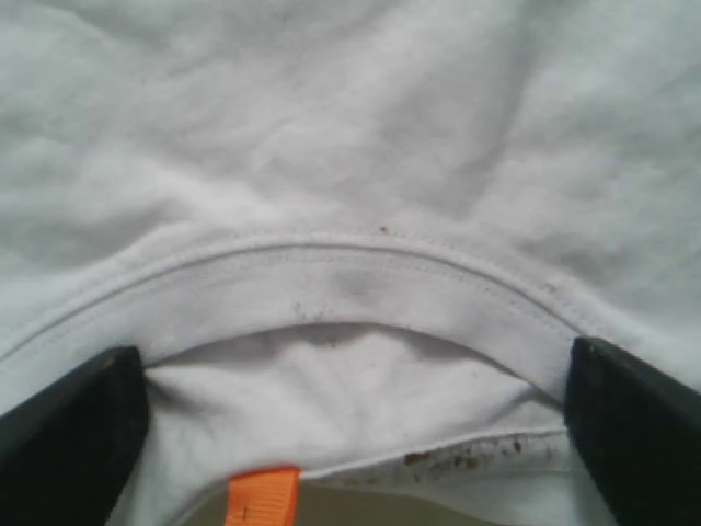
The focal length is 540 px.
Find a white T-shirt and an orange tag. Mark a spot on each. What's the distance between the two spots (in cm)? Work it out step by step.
White T-shirt: pixel (354, 218), depth ≈ 13.1 cm
Orange tag: pixel (261, 495), depth ≈ 11.3 cm
Difference in the image plane ≈ 6.1 cm
Depth difference = 13.1 - 11.3 = 1.8 cm
Straight-line distance = √(difference in the image plane² + depth difference²) = √(6.1² + 1.8²) = 6.4 cm
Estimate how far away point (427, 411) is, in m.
0.12
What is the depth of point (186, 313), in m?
0.12
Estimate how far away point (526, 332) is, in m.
0.13
